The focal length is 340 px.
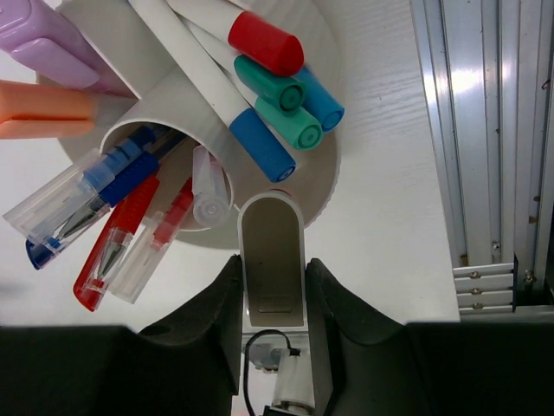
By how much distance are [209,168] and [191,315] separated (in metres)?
0.060

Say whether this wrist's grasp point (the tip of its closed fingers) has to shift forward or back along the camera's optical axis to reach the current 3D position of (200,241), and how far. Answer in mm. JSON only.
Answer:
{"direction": "forward", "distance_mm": 69}

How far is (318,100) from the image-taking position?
0.379 ft

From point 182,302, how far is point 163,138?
0.366 m

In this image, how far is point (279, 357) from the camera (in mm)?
478

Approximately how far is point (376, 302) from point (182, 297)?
0.257 metres

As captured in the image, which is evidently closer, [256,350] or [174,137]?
[174,137]

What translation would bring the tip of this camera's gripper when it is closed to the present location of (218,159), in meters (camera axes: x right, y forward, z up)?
(-0.023, -0.014, 0.042)

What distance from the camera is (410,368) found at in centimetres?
3.6

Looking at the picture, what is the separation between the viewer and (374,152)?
0.258 metres

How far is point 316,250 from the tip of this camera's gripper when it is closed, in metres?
0.203

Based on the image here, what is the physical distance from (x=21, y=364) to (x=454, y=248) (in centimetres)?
35.4

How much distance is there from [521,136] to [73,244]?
1.597ft

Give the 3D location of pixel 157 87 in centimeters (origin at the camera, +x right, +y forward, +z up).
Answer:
(-5.5, 14.8, 5.4)

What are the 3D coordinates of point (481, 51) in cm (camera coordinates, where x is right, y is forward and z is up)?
(12.7, 21.5, 10.3)

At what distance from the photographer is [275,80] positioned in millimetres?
108

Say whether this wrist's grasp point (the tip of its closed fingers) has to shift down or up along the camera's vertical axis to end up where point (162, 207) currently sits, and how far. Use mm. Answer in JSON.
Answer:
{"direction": "up", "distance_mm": 24}

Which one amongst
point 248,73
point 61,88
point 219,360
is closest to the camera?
point 219,360

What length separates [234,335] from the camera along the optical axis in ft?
0.301

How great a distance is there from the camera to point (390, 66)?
0.700ft

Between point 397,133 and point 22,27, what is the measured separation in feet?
0.705

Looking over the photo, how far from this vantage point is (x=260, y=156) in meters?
0.132

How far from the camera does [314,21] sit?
16.9cm

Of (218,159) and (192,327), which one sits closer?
(192,327)

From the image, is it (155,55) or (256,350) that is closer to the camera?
(155,55)

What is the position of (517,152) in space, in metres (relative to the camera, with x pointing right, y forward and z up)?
(0.181, 0.260, 0.046)

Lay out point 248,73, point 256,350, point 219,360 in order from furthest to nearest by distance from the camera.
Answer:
point 256,350, point 248,73, point 219,360
